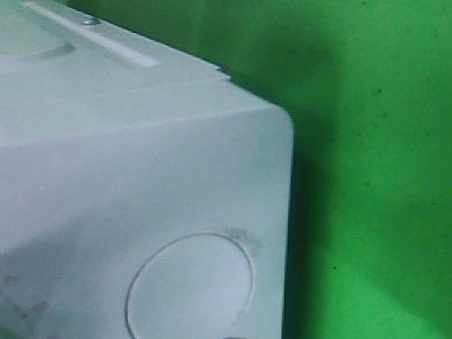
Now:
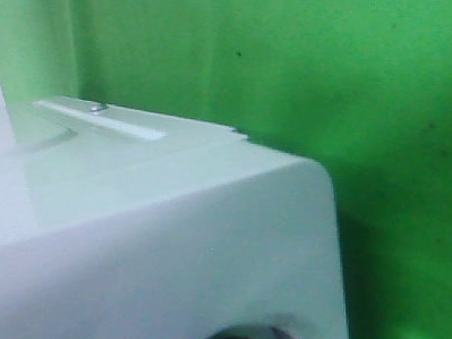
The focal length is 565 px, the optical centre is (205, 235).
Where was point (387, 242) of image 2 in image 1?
[330, 182]
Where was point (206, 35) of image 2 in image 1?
out of view
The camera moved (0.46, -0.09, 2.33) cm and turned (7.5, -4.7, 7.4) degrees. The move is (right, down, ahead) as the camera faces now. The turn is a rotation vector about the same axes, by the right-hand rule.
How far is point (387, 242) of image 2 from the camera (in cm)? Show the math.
In image 1: (330, 182)
Lens distortion: small
With the camera's turn undone = (330, 182) rotated by (-7.5, 4.7, -7.4) degrees = (375, 237)
Disparity in x = 375 − 387 = -12 px
Pixels from centre = 375 − 205 = 170 px
Depth = (focal length × move right − pixels from centre × move ahead) / disparity = (565 × 0.46 − 170 × 2.33) / (-12) = (259.9 − 396.1) / (-12) = -136.2 / (-12) = 11.3 cm
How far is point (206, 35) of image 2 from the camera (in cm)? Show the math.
In image 1: out of view, so can't triangulate
Estimated depth ≈ 17.1 cm
